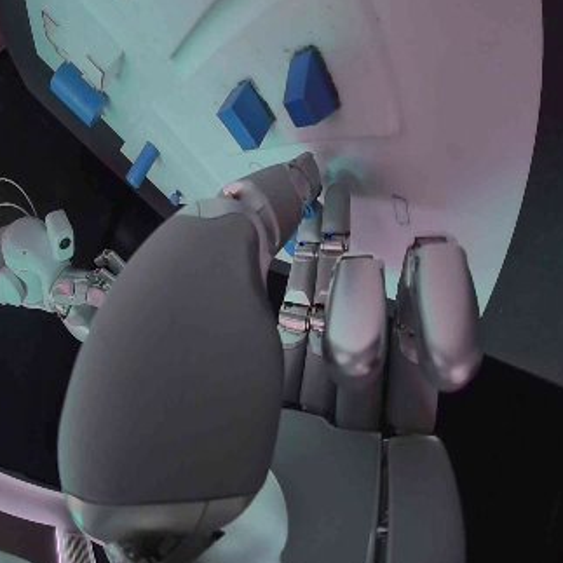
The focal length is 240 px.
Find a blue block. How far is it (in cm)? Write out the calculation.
Position in the image: (311, 94)
Endpoints: (293, 59), (320, 119)
Apparent size = √((320 - 293)² + (119 - 59)²) = 66 px
Physical size ≈ 2.1 cm
Distance = focal length · physical size / apparent size = 240 · 2.1 / 66 = 7.6 cm
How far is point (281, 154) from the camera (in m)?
0.14
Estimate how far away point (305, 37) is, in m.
0.07
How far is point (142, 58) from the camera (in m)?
0.12
